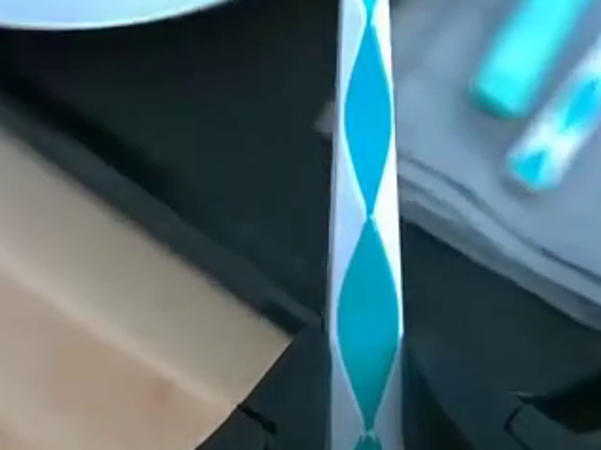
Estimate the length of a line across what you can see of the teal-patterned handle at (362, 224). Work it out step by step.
Physical span: about 1.1 cm
Opposite edges: (331, 224), (397, 224)
Span in pixels = 397 - 331 = 66 px
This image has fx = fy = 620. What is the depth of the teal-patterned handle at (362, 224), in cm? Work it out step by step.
Depth = focal length * physical span / span in pixels = 620 * 1.1 / 66 = 10.3 cm
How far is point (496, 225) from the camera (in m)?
0.20
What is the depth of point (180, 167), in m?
0.22
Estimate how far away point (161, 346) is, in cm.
21.8
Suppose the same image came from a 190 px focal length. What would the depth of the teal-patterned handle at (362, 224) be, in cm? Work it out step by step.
Depth = focal length * physical span / span in pixels = 190 * 1.1 / 66 = 3.2 cm
